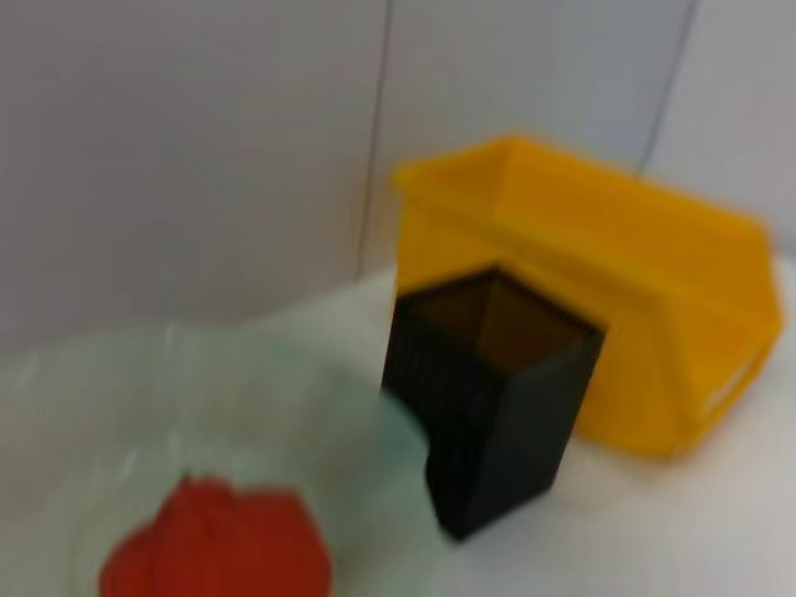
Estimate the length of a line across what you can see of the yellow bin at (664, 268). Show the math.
True size ≈ 23.9 cm
Edge pixels: (400, 234), (764, 361)
Apparent size = √((764 - 400)² + (361 - 234)²) = 386 px
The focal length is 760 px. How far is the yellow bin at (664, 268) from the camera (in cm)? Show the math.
Distance = focal length × true size / apparent size = 760 × 23.9 / 386 = 47.1 cm
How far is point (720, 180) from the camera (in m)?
0.769
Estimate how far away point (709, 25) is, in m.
0.732
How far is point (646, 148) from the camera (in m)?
0.805
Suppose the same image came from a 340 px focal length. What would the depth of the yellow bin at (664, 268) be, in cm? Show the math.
Distance = focal length × true size / apparent size = 340 × 23.9 / 386 = 21.1 cm
